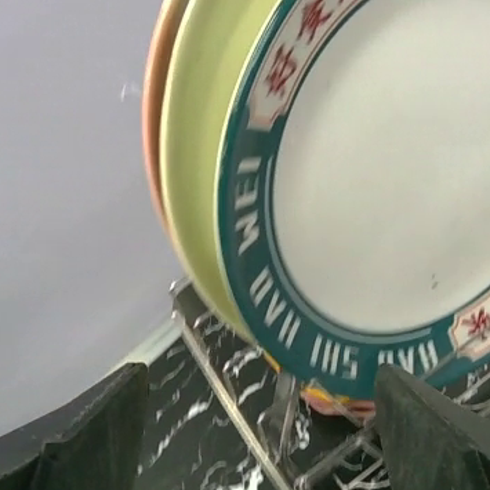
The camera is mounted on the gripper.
Left or right of the gripper: the pink plate at (155, 94)?
=> left
fingertips to the pale yellow plate at (206, 135) under 4 cm? Reply YES or NO.
=> NO
Give me the range from the camera to the pink plate at (155, 94). Round it.
=> roughly 18 cm
